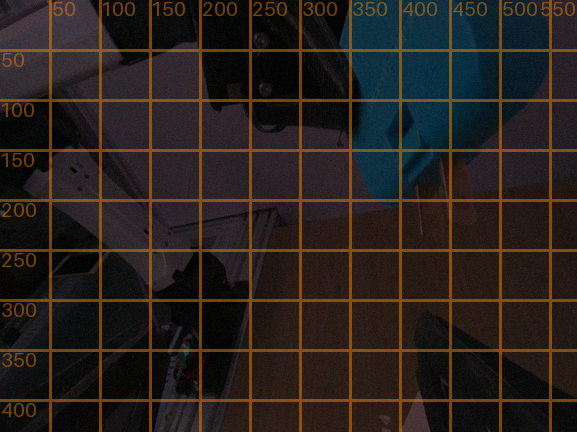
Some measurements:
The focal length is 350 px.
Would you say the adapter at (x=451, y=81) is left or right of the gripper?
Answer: I'm going with right.
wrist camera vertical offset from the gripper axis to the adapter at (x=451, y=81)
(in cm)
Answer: Estimate: 6.5cm up.
